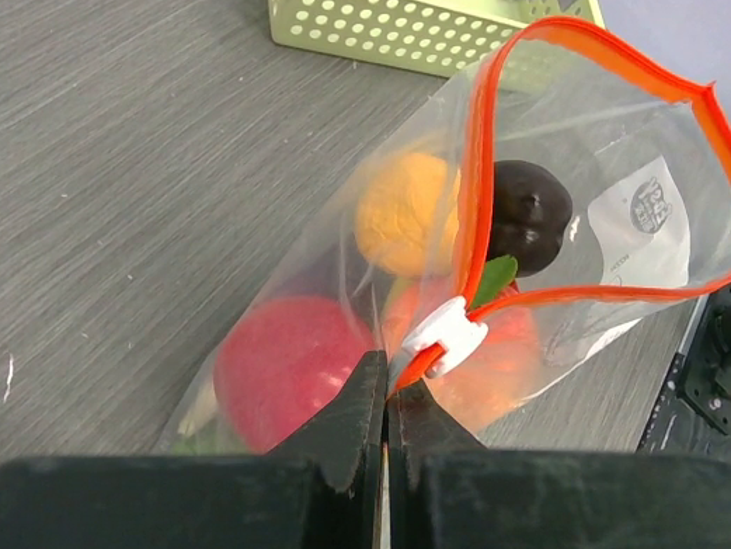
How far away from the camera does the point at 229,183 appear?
0.388m

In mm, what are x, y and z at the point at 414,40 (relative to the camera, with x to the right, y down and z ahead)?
(40, -190, 453)

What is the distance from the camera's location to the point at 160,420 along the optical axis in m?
0.317

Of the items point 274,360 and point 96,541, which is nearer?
point 96,541

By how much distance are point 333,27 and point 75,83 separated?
187 millimetres

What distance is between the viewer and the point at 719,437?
1.577ft

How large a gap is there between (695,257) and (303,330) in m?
0.176

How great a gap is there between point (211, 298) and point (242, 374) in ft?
0.452

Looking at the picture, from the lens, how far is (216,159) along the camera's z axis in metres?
0.391

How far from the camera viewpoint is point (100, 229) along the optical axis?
1.128 ft

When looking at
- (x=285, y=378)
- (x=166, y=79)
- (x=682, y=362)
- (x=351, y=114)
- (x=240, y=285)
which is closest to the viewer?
(x=285, y=378)

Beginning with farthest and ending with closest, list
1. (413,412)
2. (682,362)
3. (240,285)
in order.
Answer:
(682,362) → (240,285) → (413,412)

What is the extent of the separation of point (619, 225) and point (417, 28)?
259 millimetres

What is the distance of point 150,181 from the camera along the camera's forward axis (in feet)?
1.204

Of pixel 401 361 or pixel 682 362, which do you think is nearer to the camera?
pixel 401 361

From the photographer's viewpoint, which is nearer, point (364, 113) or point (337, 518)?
point (337, 518)

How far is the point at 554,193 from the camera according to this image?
0.869ft

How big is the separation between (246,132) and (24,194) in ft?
0.483

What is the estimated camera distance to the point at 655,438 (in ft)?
1.492

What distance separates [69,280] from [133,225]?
5.1 cm

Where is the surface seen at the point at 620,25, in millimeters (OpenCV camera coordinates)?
(325, -316, 695)

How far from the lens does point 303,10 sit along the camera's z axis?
1.353ft

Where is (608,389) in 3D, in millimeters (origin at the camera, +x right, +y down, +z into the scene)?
(207, 98, 453)
